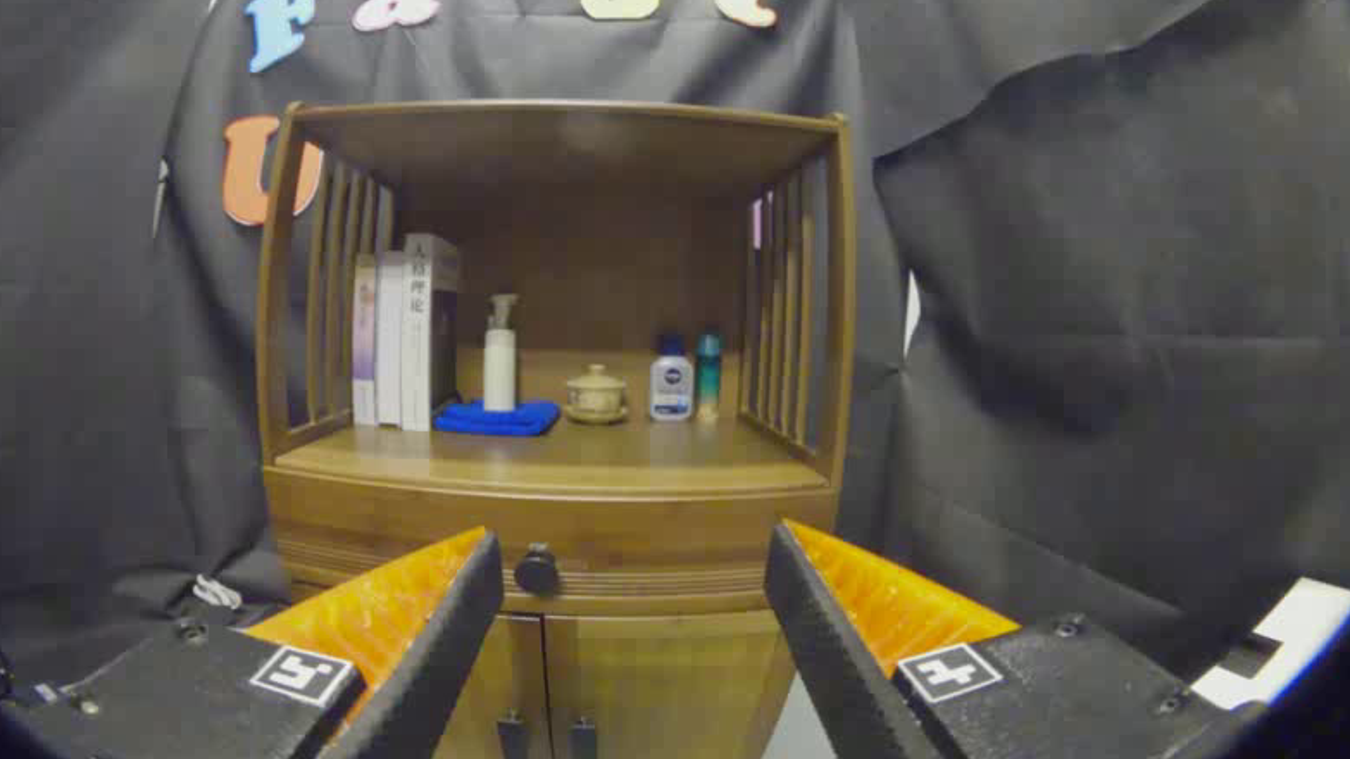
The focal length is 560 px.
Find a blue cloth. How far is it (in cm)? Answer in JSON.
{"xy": [464, 416], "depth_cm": 64.9}
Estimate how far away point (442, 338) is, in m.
0.701
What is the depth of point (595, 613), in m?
0.442
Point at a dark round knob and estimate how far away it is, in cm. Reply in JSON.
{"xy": [533, 571], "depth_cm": 40.5}
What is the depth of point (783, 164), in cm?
59.9
